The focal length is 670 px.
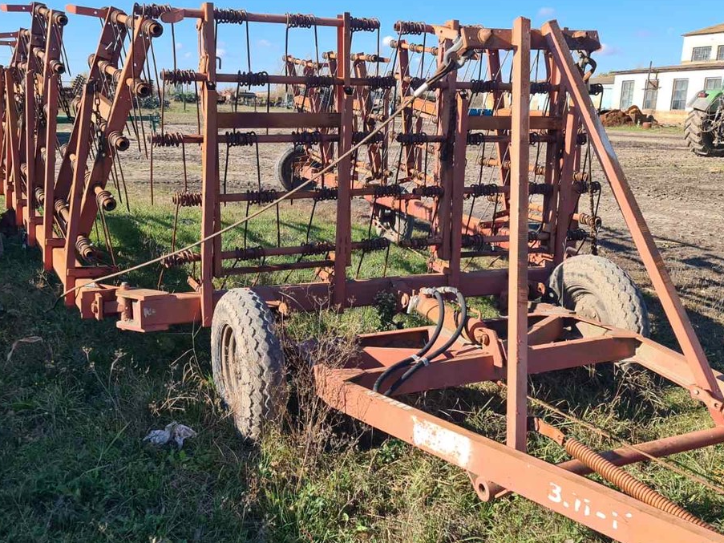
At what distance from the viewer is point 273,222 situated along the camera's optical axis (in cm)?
889

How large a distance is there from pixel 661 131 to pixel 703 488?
111ft

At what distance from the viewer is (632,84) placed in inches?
1808

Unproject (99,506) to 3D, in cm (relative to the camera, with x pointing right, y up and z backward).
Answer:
(-126, -113, -314)

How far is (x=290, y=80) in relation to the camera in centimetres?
417

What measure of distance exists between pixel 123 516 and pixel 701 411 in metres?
3.60

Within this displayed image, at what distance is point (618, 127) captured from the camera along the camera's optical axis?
35.7 meters

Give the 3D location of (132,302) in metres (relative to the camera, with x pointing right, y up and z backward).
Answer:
(-1.48, -0.20, -4.21)

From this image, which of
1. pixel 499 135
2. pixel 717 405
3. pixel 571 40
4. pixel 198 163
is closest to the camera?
pixel 717 405

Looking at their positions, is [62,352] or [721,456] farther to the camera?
[62,352]

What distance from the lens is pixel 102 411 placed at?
4038mm

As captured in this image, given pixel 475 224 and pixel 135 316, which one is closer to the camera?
pixel 135 316

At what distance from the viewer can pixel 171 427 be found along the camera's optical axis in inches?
151

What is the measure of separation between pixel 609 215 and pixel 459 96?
7392 millimetres

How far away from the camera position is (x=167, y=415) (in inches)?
159

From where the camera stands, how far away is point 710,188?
47.2 ft

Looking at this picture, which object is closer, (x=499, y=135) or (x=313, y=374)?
(x=313, y=374)

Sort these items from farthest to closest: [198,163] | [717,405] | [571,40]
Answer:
[198,163] → [571,40] → [717,405]

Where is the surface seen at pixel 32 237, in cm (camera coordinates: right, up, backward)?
(-287, 30, -560)

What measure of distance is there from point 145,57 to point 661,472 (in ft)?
12.5

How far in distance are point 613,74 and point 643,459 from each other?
51.7 meters

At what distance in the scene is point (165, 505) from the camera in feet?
10.4

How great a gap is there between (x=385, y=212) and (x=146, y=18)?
5.31 m
